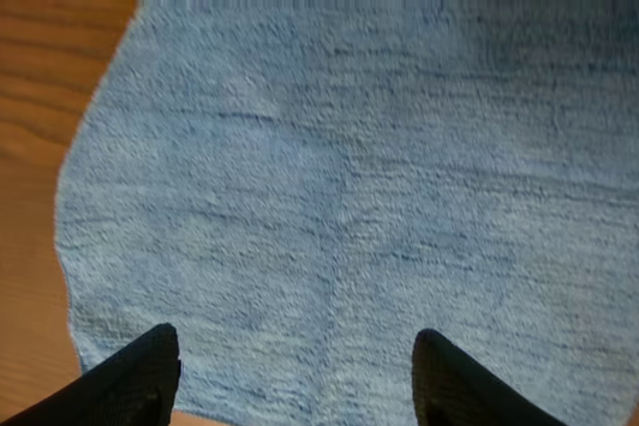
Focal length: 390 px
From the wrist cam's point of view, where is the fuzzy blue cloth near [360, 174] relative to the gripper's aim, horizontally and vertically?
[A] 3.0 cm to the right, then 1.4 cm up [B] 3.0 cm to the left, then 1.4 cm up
A
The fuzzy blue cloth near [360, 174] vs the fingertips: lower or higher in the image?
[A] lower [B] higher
B
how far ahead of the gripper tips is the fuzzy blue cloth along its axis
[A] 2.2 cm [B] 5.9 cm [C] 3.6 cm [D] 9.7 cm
D
